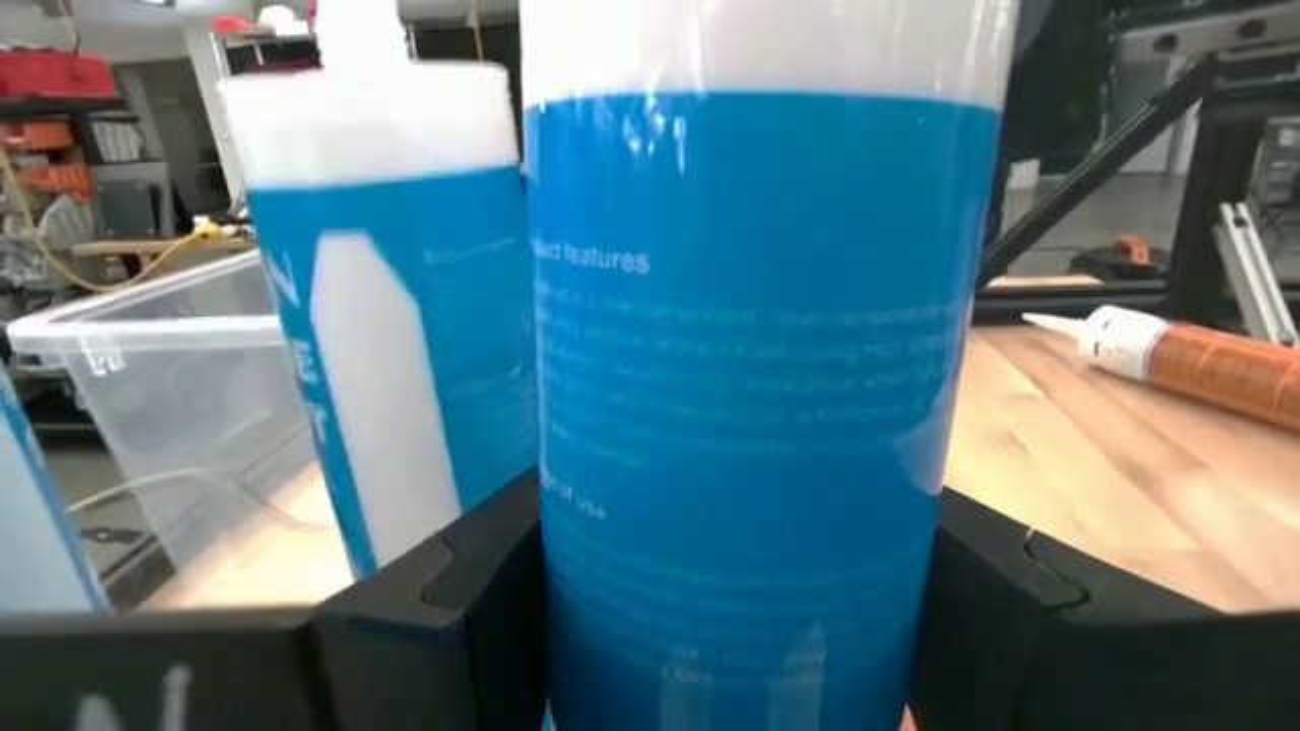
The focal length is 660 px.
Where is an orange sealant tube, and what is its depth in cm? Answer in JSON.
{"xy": [1233, 372], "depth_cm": 42.9}
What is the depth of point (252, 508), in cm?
29.3
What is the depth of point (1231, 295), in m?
0.580
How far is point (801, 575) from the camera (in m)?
0.066
